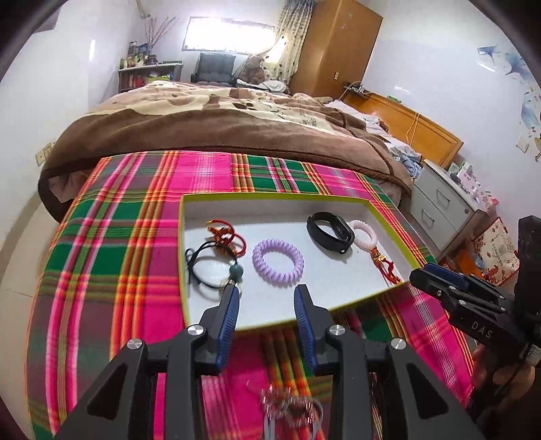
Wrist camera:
In this image, the depth of pixel (x=421, y=106) is roughly 43.2 inches.
Looking through the camera, pixel (x=135, y=104) is about 23.1 inches away.
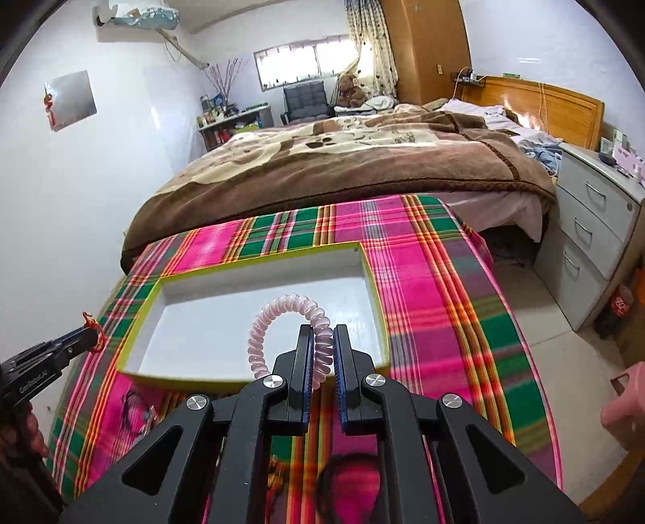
In this image, the depth of pixel (x=309, y=231) is roughly 14.5 inches.
Looking through the camera, pixel (x=229, y=107) is about 87.5 inches away.
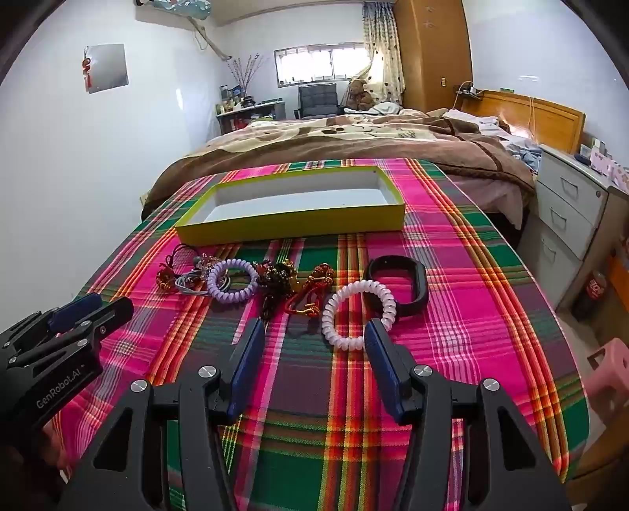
In this image, the depth of pixel (x=145, y=174) is roughly 56.1 inches.
Looking through the camera, pixel (x=435, y=162) is about 28.4 inches away.
